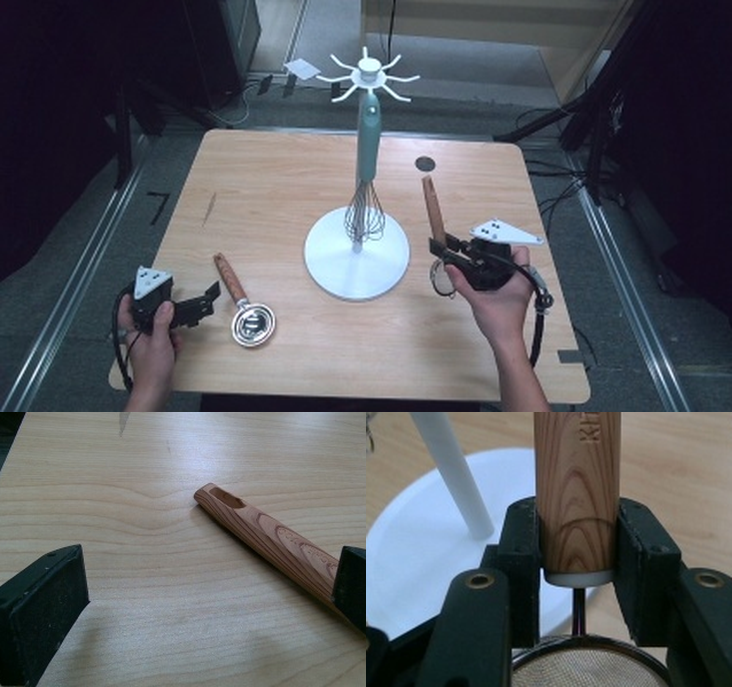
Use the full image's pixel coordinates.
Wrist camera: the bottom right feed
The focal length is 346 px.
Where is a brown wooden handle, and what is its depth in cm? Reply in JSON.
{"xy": [577, 446], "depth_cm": 9.0}
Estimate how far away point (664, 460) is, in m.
0.320
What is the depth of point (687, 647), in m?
0.073
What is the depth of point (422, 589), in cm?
25.2
